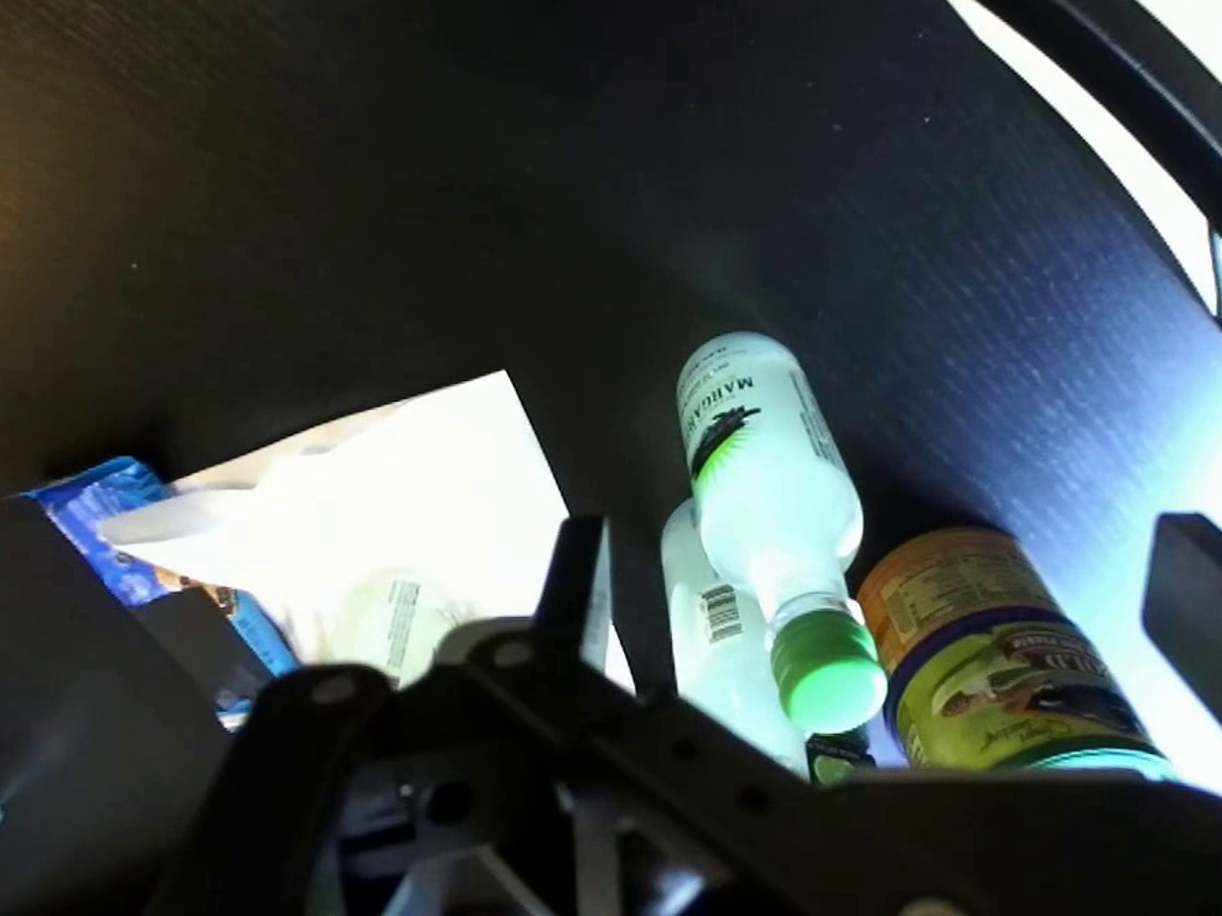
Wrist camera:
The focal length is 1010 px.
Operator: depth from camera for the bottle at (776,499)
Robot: 27.5cm
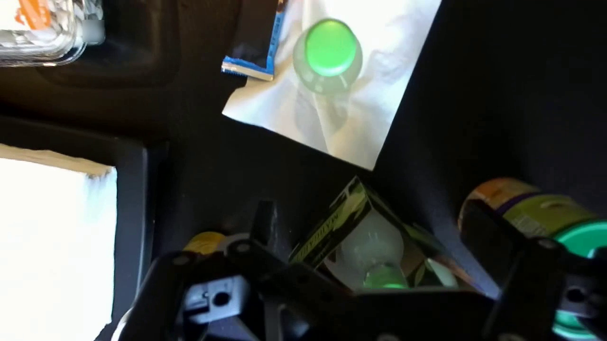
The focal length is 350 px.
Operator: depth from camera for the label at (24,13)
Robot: 26.3cm
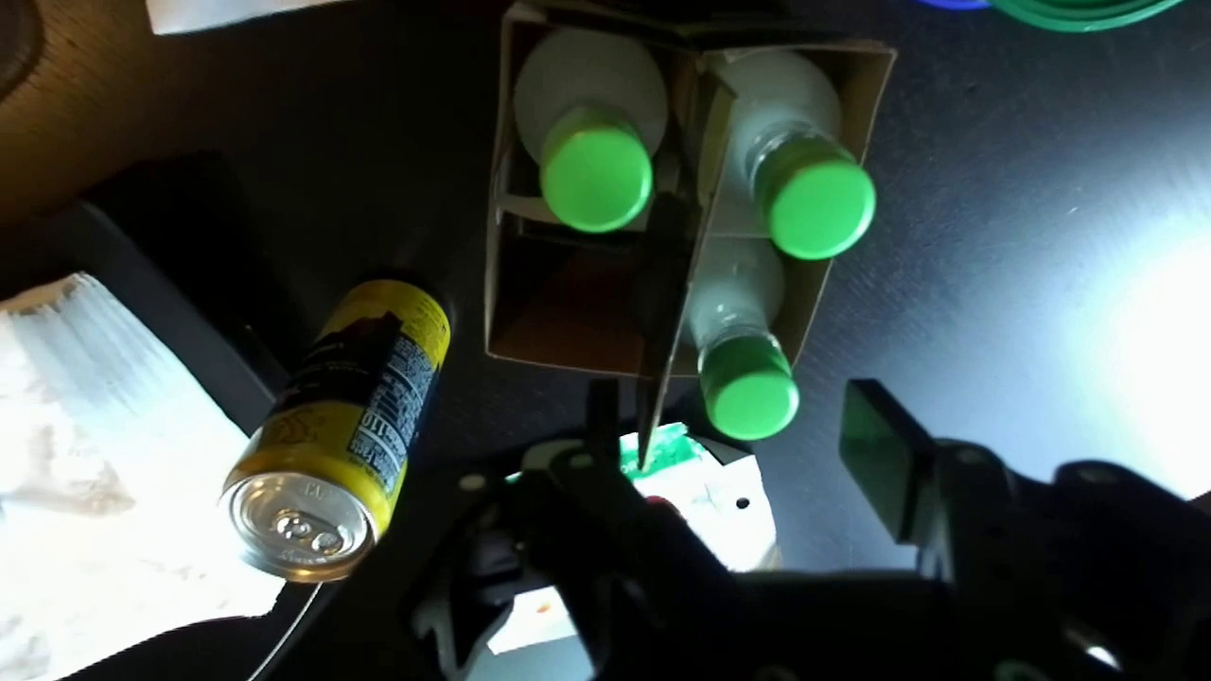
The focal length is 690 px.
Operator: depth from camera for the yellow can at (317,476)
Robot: 23.4cm
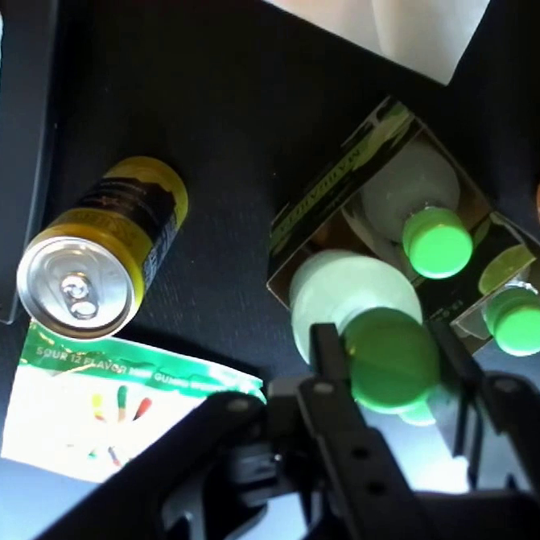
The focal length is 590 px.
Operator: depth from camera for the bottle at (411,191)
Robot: 28.6cm
